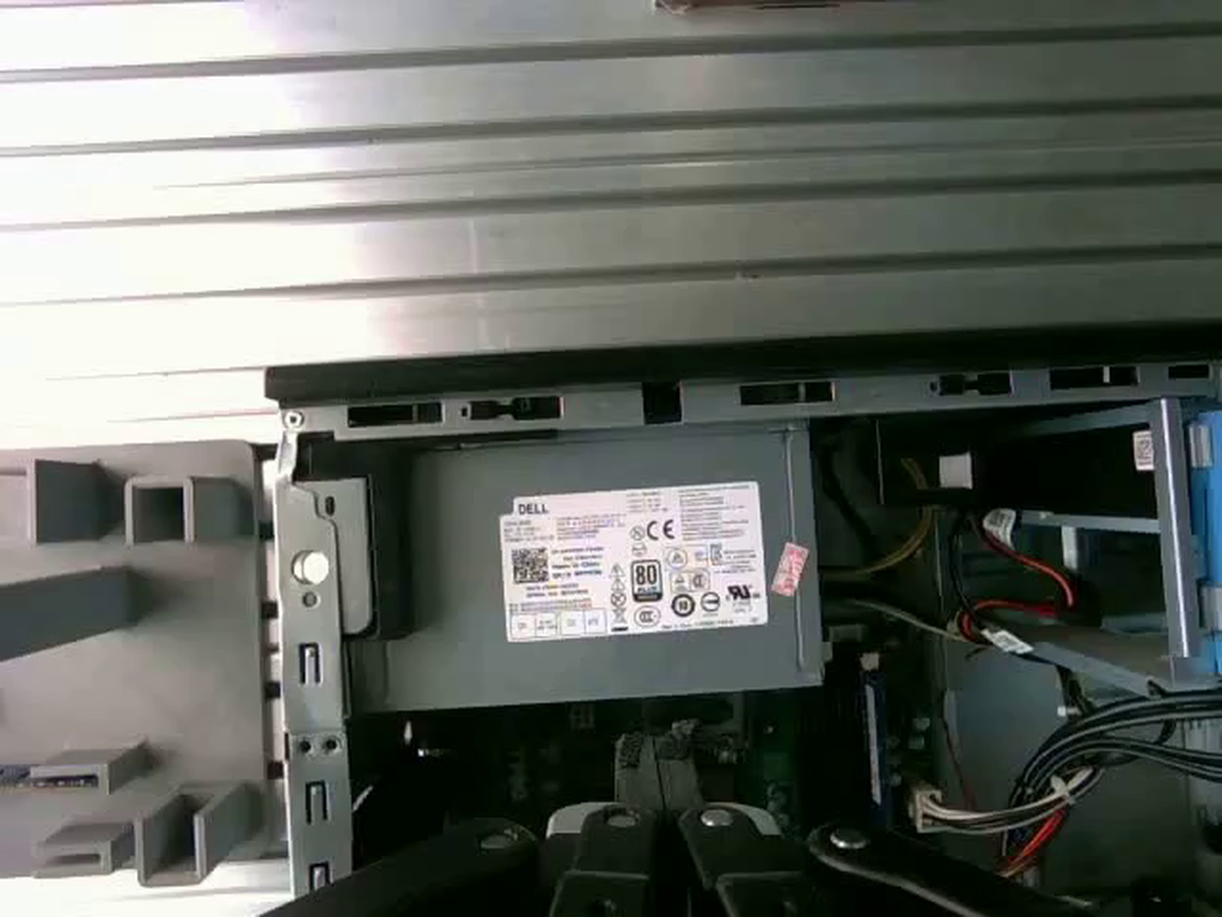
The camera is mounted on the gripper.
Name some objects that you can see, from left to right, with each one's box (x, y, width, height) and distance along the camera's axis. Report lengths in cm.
- gray plastic panel: [0, 443, 265, 434]; 37.0 cm
- gray plastic panel: [0, 567, 137, 94]; 31.0 cm
- gray plastic panel: [0, 458, 105, 86]; 33.5 cm
- gray plastic panel: [31, 745, 118, 50]; 34.6 cm
- gray plastic panel: [34, 821, 100, 58]; 34.3 cm
- gray plastic panel: [124, 476, 128, 68]; 33.4 cm
- gray plastic panel: [136, 785, 122, 101]; 34.6 cm
- gray plastic panel: [355, 428, 466, 283]; 22.2 cm
- white cable connector: [907, 781, 36, 52]; 34.3 cm
- black cable bundle: [1002, 690, 220, 181]; 31.1 cm

